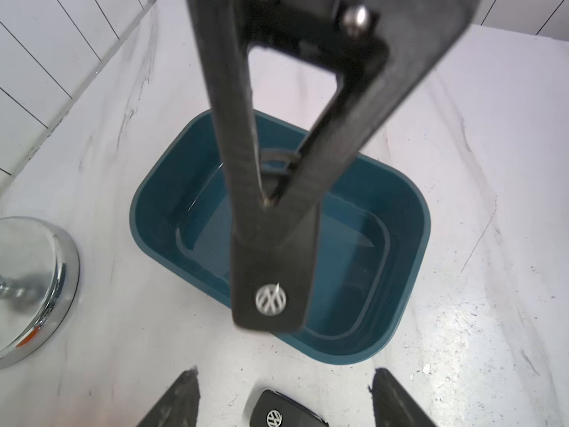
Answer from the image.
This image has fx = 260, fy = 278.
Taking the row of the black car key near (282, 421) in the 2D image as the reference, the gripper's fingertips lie above it.
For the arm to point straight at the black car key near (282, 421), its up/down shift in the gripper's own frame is 13 cm down.
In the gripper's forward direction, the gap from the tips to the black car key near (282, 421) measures 6 cm.
